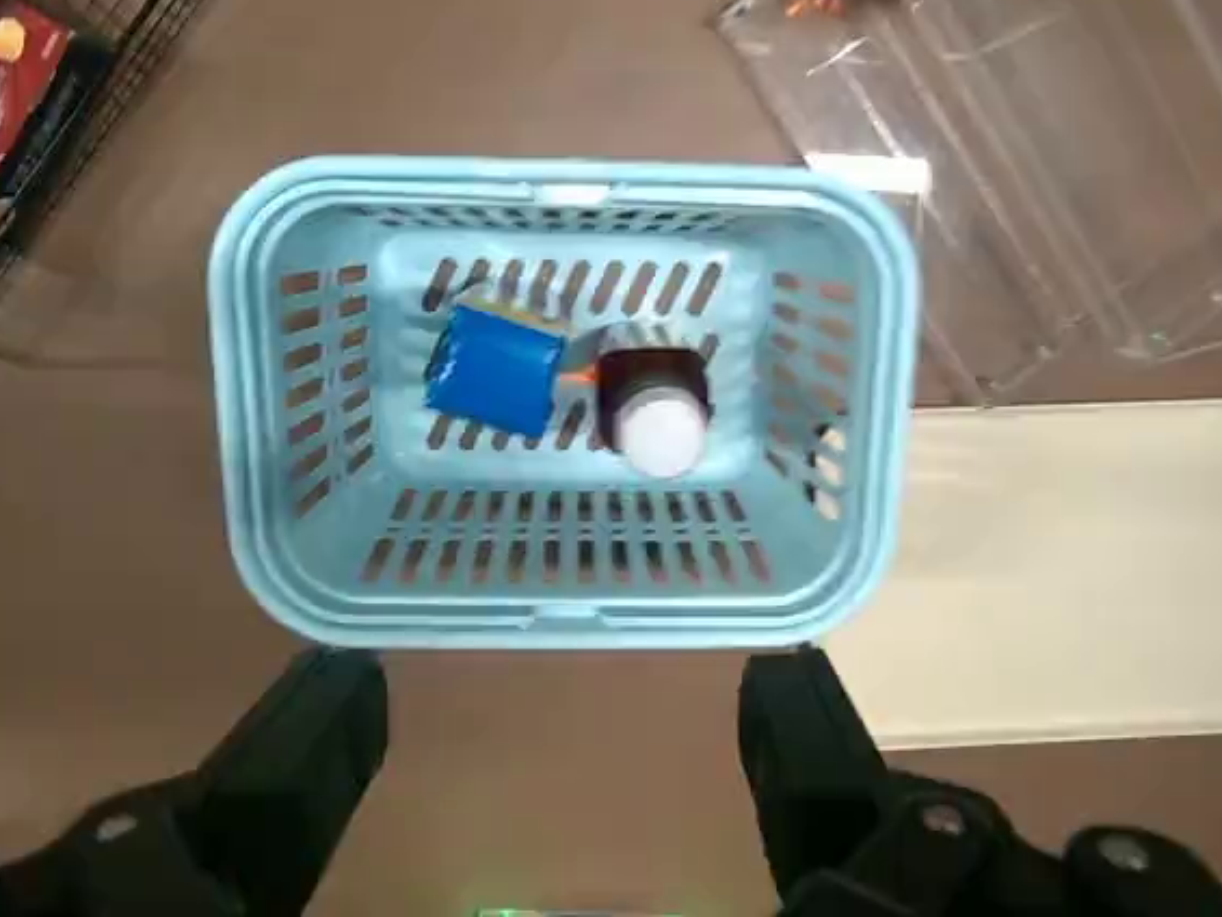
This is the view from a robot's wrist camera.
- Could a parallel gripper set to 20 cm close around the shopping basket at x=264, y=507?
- no
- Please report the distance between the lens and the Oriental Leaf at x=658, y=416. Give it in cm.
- The distance between the lens and the Oriental Leaf at x=658, y=416 is 36.9 cm.
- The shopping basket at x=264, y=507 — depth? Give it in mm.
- From the viewpoint of this photo, the shopping basket at x=264, y=507 is 398 mm away.
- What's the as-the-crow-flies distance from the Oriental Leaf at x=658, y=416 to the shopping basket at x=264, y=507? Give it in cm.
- Taking depth into account, the Oriental Leaf at x=658, y=416 and the shopping basket at x=264, y=507 are 19.4 cm apart.
